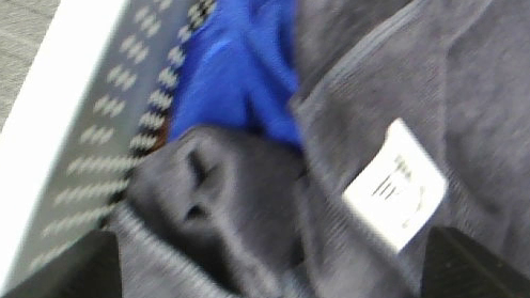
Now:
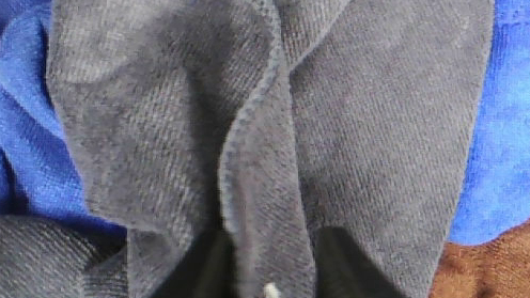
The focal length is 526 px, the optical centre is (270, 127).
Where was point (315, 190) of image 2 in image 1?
[477, 133]
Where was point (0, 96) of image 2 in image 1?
[250, 58]
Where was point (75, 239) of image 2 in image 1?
[296, 157]
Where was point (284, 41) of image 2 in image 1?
[455, 10]
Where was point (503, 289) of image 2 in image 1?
out of view
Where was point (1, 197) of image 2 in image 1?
[245, 128]
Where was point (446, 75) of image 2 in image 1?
out of view
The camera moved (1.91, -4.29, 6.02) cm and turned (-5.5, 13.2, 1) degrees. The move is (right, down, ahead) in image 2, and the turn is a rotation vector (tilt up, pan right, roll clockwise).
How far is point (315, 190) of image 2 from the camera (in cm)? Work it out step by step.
Match in image 1: (477, 133)
Lens distortion: small
Corrected for the turn = (477, 133) rotated by (5.5, -13.2, -1) degrees = (347, 81)
Disparity in y = 81 - 190 = -109 px
Pixels from centre = 81 - 127 = -46 px
Depth = (focal length * move down - pixels from centre * move ahead) / disparity = (526 * (-4.29) - (-46) * 6.02) / (-109) = (-2256.54 - (-276.92)) / (-109) = -1979.62 / (-109) = 18.2 cm
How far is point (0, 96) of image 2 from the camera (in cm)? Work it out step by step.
Match in image 1: (250, 58)
Lens distortion: small
Corrected for the turn = (250, 58) rotated by (5.5, -13.2, -1) degrees = (122, 4)
Disparity in x = 122 - 0 = 122 px
Pixels from centre = 122 - 270 = -148 px
Depth = (focal length * move right - pixels from centre * move ahead) / disparity = (526 * 1.91 - (-148) * 6.02) / 122 = (1004.66 - (-890.96)) / 122 = 1895.62 / 122 = 15.5 cm
